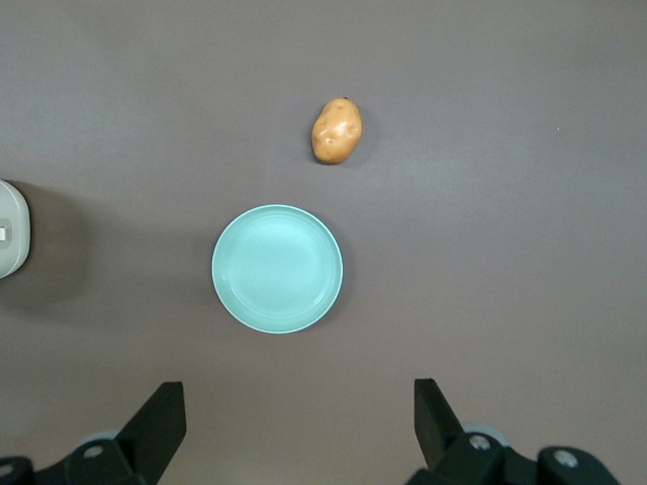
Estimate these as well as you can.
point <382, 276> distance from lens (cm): 61.0
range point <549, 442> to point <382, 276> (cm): 39.9
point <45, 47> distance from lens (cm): 57.5
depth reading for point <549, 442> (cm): 64.2
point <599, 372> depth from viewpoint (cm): 62.6
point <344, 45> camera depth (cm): 57.0
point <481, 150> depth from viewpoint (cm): 58.6
